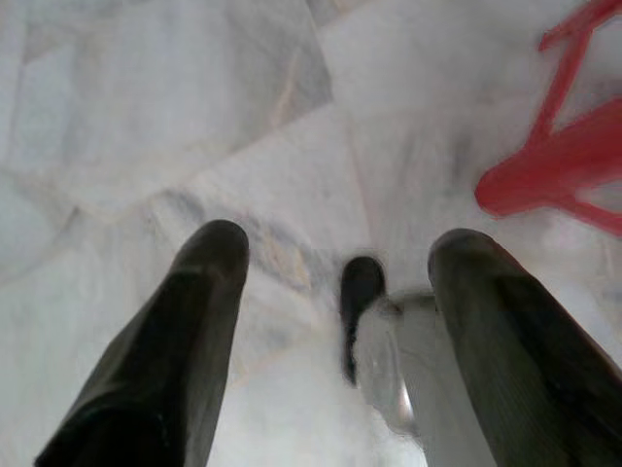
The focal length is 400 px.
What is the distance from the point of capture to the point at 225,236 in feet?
0.312

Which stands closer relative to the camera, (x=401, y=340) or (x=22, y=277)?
(x=401, y=340)

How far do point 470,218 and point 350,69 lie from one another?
327 millimetres

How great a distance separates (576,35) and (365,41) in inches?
12.54

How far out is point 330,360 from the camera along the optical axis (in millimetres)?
628

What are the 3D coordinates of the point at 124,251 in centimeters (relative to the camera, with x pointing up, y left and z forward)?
(-3.3, 31.6, 66.2)

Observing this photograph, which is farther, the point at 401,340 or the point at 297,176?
the point at 297,176

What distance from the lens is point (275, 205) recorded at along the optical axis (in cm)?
66.0

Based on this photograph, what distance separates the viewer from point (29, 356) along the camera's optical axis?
2.132 ft

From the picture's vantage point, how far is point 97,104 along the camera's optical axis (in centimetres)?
69.5

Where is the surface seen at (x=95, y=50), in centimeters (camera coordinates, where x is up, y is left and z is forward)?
(33.1, 39.3, 71.1)

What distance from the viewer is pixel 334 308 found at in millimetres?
638

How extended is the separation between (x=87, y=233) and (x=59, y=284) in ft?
0.321

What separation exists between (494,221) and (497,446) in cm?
63.6

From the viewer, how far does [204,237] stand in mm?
92

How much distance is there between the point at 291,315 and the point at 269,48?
1.524ft

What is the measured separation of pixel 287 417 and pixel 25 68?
77.1 centimetres

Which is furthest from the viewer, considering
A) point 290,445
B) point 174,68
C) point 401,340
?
point 174,68

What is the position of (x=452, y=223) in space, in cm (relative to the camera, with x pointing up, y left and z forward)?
(1.4, -23.2, 64.5)

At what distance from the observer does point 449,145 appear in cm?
65.8

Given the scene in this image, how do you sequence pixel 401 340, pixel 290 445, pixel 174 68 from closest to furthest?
pixel 401 340, pixel 290 445, pixel 174 68

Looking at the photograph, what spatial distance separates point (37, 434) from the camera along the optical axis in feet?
2.089

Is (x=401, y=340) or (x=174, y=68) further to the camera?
(x=174, y=68)
